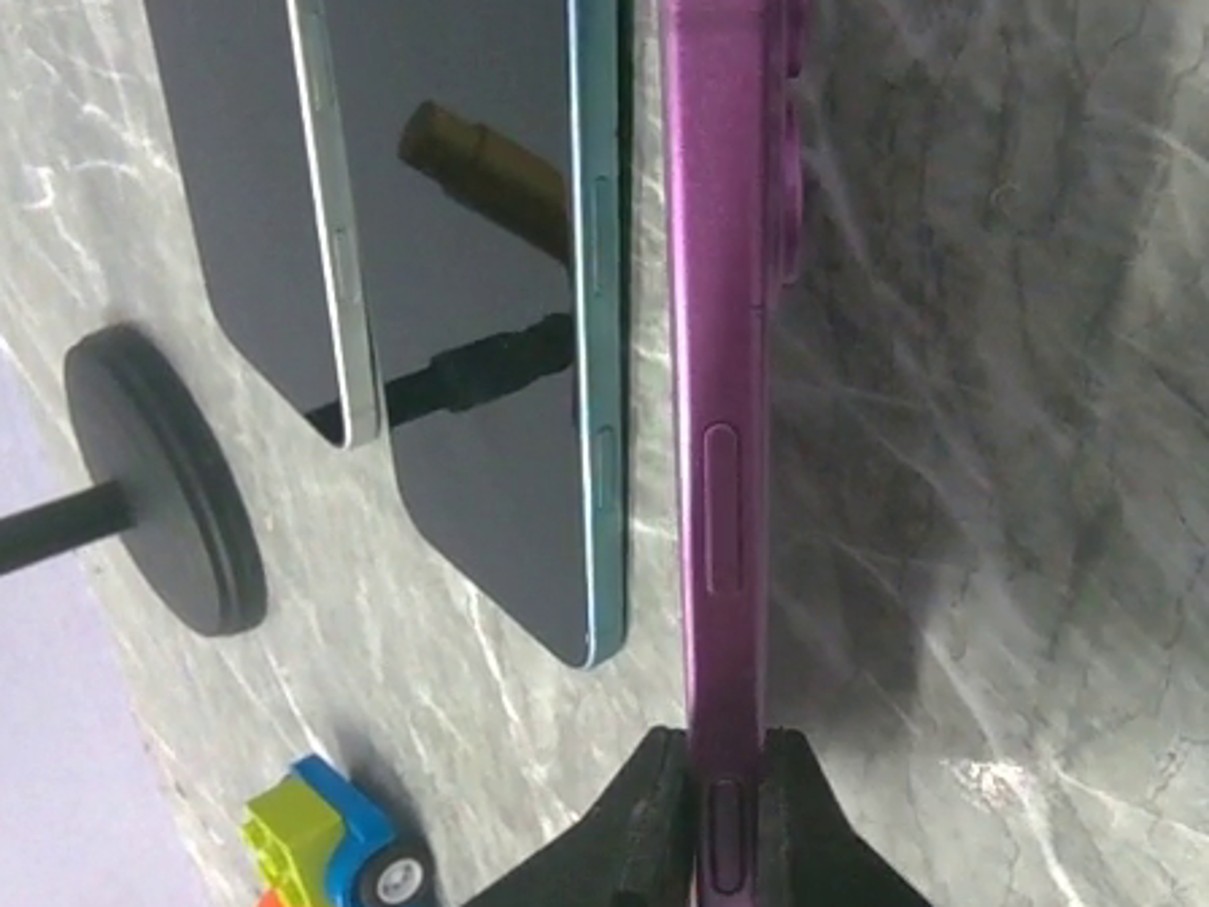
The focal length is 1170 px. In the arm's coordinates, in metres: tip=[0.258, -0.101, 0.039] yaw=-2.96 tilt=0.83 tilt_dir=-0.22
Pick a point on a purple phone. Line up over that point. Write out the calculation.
Purple phone: pixel (719, 446)
Where the gripper would land: (902, 642)
Offset right in the image ≈ 0.010 m (as if seen from straight overhead; perspective puts the point's pixel left of the landing spot)
Offset up in the image ≈ 0.048 m
Image right, in the arm's axes = (cos(yaw), sin(yaw)) = (cos(-2.96), sin(-2.96)) = (-0.984, -0.181)
Image up, in the arm's axes = (-sin(yaw), cos(yaw)) = (0.181, -0.984)
Move = offset right × image right + offset up × image up = 0.010 × (-0.984, -0.181) + 0.048 × (0.181, -0.984) = (-0.001, -0.049) m
New position = tip + move = (0.258, -0.101) + (-0.001, -0.049) = (0.257, -0.150) m
Distance to move = √((-0.001)² + (-0.049)²) = 0.049 m
Lined up to begin with (within 0.02 m)? 0.049 ≥ 0.02, so no
